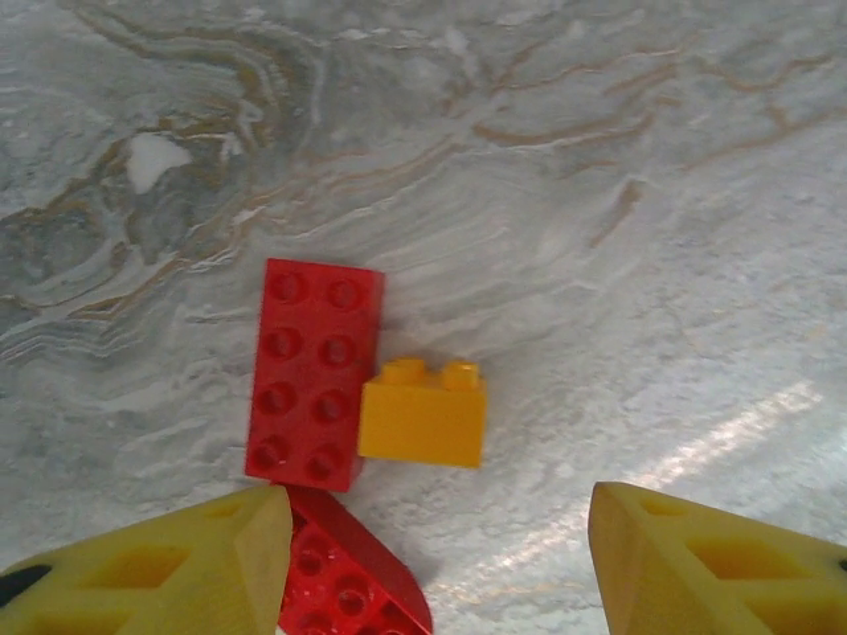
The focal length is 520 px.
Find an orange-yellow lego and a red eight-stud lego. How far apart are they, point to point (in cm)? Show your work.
Orange-yellow lego: pixel (424, 412), depth ≈ 13.2 cm
Red eight-stud lego: pixel (315, 372), depth ≈ 14.6 cm
Gap in the image plane ≈ 3.2 cm
Depth gap = 14.6 − 13.2 = 1.4 cm
Total distance = √(gap in the image plane² + depth gap²) = √(3.2² + 1.4²) = 3.5 cm
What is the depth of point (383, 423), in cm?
13.3
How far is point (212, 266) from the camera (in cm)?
16.8
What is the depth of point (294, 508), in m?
0.15
